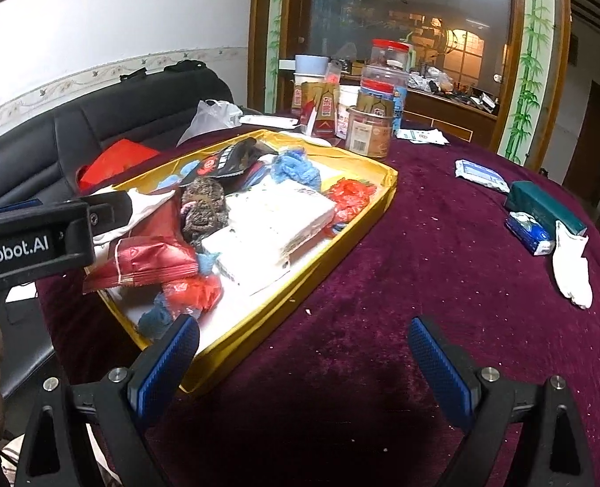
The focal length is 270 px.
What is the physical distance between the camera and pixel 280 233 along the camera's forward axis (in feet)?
0.638

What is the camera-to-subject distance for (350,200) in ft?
0.822

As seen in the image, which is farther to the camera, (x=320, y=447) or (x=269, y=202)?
(x=269, y=202)

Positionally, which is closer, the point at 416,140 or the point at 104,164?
the point at 416,140

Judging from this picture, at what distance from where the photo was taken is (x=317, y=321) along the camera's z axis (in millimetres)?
189

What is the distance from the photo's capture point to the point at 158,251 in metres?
0.162

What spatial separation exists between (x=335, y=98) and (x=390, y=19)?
3.793ft

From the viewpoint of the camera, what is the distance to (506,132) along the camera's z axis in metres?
0.992

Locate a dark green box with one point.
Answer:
(543, 207)

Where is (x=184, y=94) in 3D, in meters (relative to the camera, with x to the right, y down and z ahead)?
(-0.599, -0.767, 1.161)

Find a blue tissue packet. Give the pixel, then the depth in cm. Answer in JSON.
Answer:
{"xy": [527, 232], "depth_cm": 27.6}

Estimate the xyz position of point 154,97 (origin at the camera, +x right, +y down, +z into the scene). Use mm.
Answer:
(-702, -697, 1032)

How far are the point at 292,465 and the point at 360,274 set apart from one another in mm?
162

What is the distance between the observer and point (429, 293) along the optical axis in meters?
0.217

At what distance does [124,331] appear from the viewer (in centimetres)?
16.0

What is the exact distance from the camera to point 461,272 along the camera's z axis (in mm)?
239

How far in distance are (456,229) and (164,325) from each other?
0.326 metres

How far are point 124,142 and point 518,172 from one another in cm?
128.6
